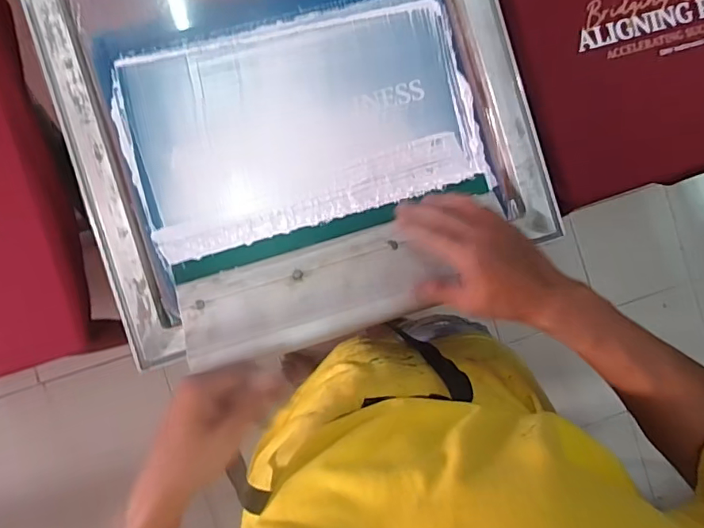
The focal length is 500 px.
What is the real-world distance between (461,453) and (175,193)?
0.39 meters

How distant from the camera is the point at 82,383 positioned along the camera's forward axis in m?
1.31

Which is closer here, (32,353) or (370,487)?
(370,487)

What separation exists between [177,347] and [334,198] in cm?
22.6

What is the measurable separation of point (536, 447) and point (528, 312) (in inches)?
5.05

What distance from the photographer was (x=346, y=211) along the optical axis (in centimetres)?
54.6

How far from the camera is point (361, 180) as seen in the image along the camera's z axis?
0.55 metres

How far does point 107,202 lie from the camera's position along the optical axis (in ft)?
1.65

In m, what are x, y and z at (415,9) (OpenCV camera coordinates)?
(0.069, -0.278, 0.551)

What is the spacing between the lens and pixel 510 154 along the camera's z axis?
0.54 m

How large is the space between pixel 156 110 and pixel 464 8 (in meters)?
0.35

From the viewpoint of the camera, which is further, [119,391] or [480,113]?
[119,391]

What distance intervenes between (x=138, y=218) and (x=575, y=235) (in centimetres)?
119.5

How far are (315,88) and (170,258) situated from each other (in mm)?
238

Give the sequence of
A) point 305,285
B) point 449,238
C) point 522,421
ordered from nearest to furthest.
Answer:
point 522,421
point 449,238
point 305,285

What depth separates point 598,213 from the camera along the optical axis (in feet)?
4.67

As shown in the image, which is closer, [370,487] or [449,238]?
[370,487]

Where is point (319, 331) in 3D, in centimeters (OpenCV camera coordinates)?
(-3.2, 6.7, 49.5)

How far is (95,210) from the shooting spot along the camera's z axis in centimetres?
50.2

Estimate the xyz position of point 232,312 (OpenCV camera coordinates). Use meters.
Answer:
(-0.119, 0.048, 0.500)

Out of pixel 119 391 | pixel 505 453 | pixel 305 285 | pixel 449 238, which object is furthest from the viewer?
pixel 119 391

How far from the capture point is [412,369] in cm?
48.6

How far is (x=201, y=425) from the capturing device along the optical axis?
14.92 inches
